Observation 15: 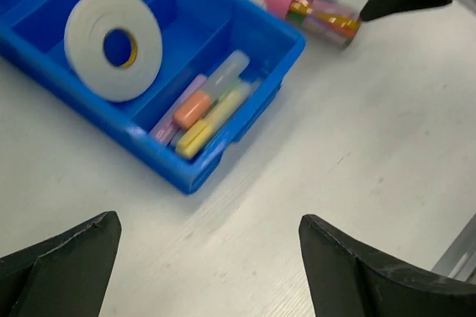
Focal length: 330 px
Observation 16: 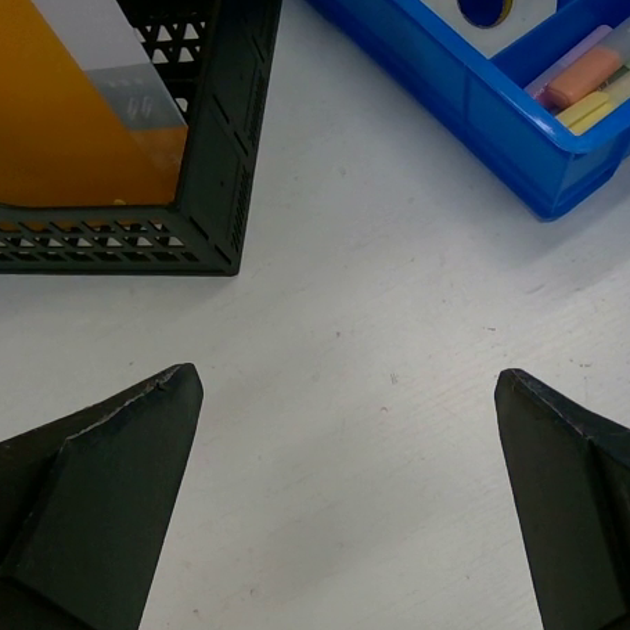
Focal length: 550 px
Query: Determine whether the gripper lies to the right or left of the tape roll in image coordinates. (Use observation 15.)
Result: Right.
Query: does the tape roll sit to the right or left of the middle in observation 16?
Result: Right.
